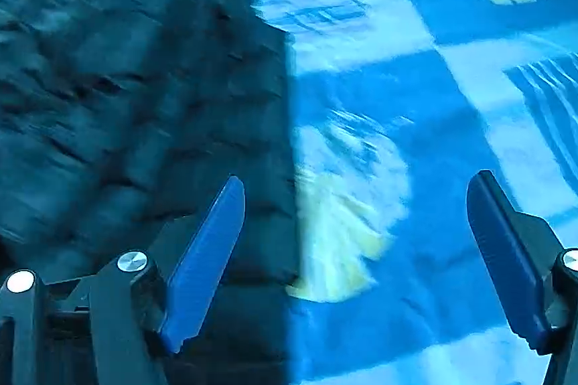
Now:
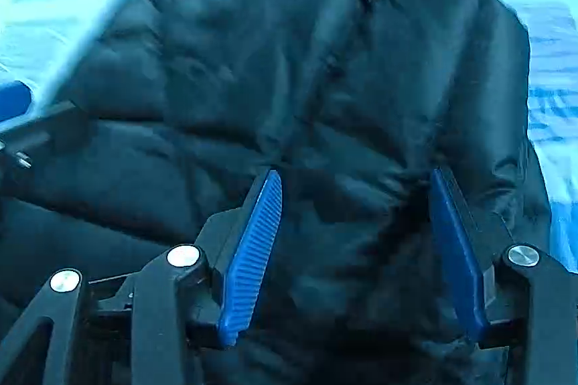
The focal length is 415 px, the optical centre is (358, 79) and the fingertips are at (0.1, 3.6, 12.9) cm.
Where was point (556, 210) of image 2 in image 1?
[319, 75]
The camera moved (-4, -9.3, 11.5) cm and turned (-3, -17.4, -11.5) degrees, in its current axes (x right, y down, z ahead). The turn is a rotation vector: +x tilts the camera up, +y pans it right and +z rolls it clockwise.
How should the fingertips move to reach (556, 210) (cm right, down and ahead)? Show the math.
Match in image 1: (319, 75)
Lens distortion: too large to triangulate
Depth by eye ≈ 21.5 cm
Right of the camera ≈ 11.7 cm
Down from the camera ≈ 7.7 cm
Offset = (right, down, depth) - fingertips = (11.7, 7.7, 21.5) - (0.1, 3.6, 12.9) = (11.6, 4.1, 8.6) cm
Between the fingers? no
